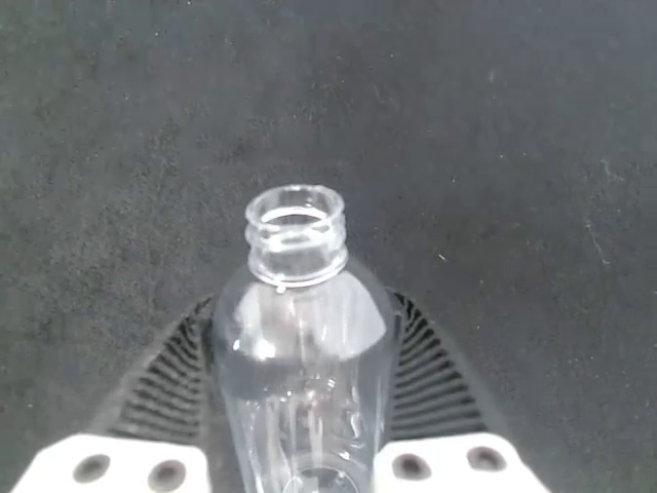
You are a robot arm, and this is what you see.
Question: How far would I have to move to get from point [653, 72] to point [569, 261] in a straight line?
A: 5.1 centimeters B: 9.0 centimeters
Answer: B

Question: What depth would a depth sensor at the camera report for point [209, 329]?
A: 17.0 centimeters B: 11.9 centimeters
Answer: B

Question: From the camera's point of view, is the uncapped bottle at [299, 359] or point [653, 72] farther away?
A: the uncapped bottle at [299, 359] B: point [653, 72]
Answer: B

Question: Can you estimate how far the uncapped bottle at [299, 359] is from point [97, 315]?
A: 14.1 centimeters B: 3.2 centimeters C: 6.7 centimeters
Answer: A

